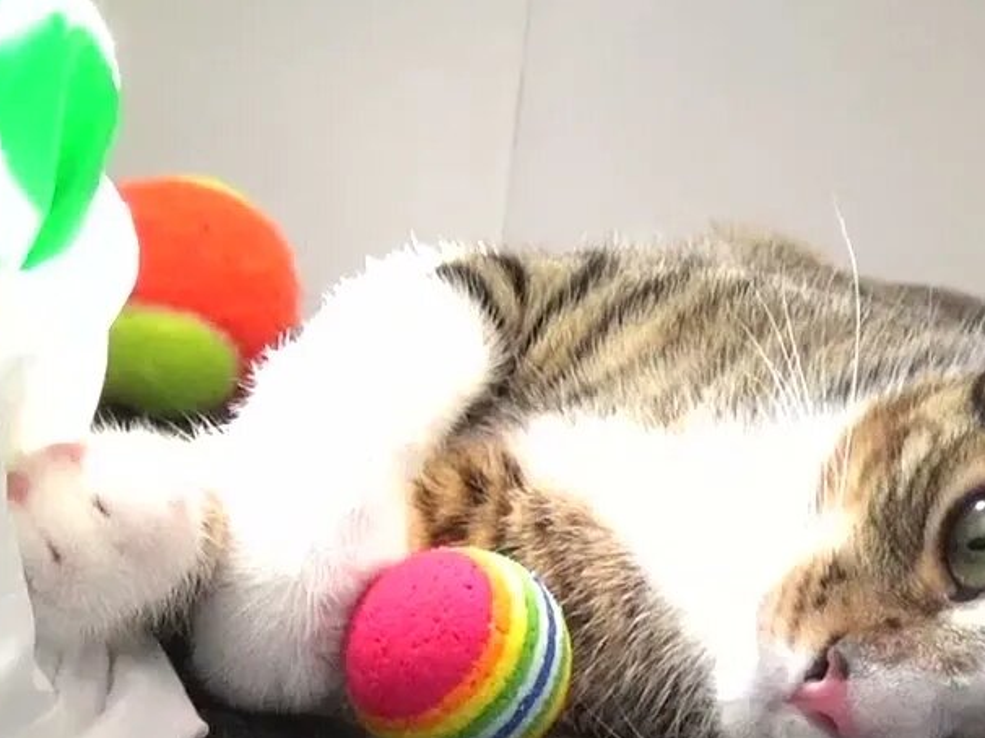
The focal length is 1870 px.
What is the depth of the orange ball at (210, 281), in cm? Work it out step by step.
Edge pixels: (243, 195), (243, 371)
True size ≈ 3.4 cm
Size in the image = 371 - 195 = 176 px
Depth = focal length * true size / size in the image = 1870 * 3.4 / 176 = 36.1 cm
